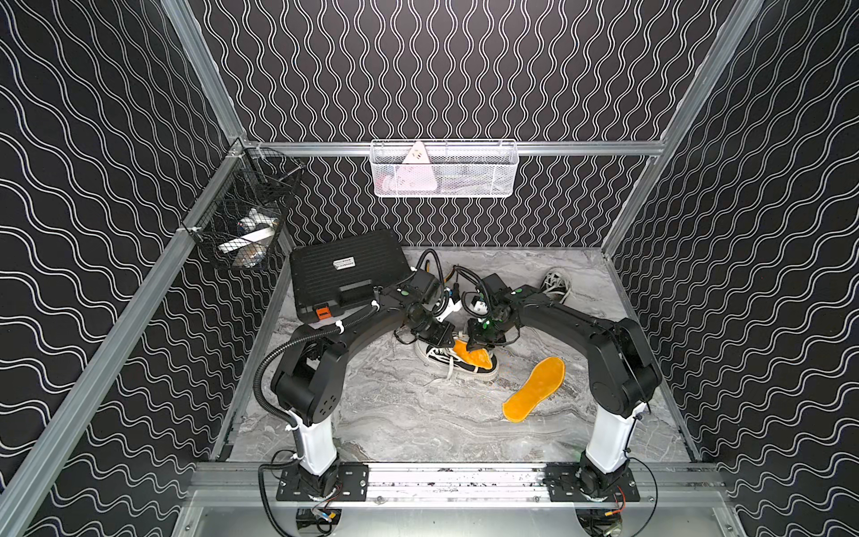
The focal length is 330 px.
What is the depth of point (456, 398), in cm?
88.3
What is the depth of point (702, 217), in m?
0.829
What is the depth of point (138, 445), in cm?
61.8
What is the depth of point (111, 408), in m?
0.569
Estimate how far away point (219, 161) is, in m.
0.876
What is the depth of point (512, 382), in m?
0.911
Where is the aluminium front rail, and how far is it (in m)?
(223, 486), 0.762 m
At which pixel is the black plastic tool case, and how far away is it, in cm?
(327, 278), 105.7 cm
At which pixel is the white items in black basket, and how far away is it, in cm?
(249, 250), 83.9 cm
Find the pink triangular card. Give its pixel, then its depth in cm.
(408, 178), 89.6 cm
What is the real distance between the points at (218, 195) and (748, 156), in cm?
118.6
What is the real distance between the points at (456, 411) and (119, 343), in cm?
69.9
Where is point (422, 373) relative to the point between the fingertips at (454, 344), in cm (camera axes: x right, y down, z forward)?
-8.6, 9.0, 5.3
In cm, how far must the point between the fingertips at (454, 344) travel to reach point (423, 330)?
13.9
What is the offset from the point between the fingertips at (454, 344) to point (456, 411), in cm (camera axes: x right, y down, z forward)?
0.4, 17.2, -0.6
